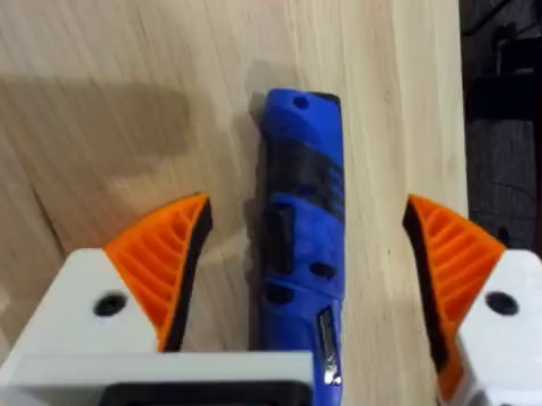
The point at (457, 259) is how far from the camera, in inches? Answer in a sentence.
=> The point at (457, 259) has a depth from the camera of 5.0 inches.
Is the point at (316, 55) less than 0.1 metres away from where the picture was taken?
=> No
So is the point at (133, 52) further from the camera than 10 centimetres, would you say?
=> Yes
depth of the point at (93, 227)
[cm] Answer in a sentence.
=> Measured from the camera, the point at (93, 227) is 17.5 centimetres away.
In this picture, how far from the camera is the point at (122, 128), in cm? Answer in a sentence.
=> Relative to the camera, the point at (122, 128) sits at a depth of 17.5 centimetres.
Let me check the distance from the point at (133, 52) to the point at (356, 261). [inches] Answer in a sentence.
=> Taking depth into account, the point at (133, 52) and the point at (356, 261) are 7.7 inches apart.
